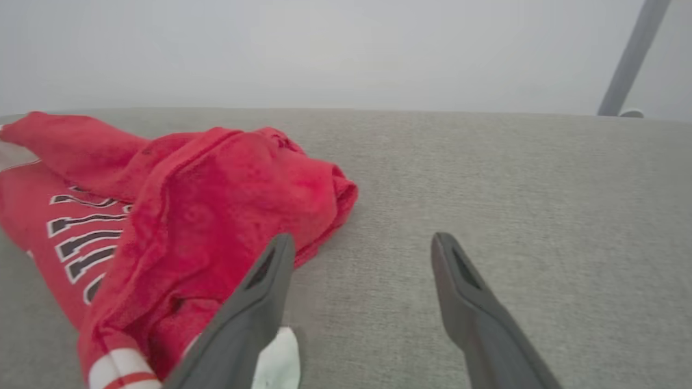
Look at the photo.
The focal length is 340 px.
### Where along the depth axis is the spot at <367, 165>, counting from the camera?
29.7 cm.

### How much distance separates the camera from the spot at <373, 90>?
55.6 cm.

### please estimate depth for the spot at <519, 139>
32.2 cm.

